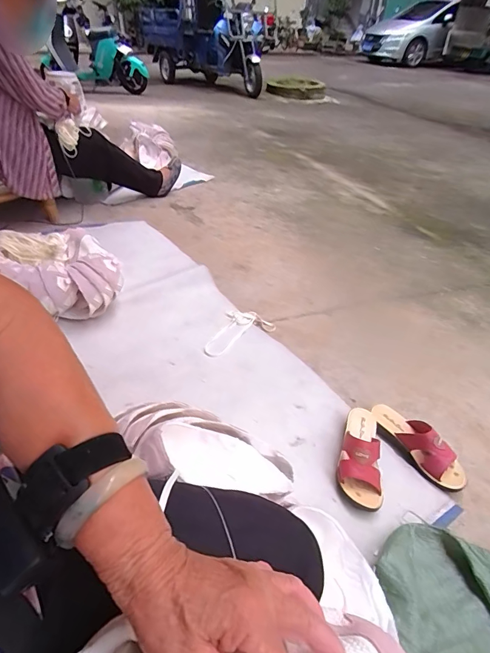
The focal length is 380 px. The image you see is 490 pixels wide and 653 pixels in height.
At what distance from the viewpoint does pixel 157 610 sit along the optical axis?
8.11 inches

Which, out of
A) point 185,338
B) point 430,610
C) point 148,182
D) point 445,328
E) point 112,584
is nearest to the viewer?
point 112,584

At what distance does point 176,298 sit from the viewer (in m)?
1.256

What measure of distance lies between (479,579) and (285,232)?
1375 mm

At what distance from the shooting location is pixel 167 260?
1452 mm

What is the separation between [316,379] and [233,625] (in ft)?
2.686

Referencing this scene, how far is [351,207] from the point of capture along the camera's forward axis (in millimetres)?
2085

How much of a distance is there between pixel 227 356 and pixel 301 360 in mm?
202

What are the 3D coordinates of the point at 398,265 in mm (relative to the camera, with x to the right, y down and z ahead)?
(648, -257, 1619)

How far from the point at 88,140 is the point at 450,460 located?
5.440 feet

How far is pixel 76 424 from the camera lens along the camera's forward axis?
24.9 centimetres

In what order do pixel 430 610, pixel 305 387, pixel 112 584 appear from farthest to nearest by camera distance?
pixel 305 387
pixel 430 610
pixel 112 584

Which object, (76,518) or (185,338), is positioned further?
(185,338)

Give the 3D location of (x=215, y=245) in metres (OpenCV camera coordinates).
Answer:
(-0.122, -0.338, 1.592)

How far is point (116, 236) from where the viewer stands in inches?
61.44

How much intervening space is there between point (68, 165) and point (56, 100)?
219 mm

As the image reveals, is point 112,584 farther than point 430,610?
No

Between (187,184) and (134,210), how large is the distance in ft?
1.605

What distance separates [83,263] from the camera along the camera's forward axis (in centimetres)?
106.8

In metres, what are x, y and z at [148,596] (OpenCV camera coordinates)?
(-0.053, 0.147, 0.209)

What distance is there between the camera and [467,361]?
3.685ft

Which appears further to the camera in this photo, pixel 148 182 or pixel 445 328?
pixel 148 182

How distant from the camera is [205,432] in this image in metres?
0.566
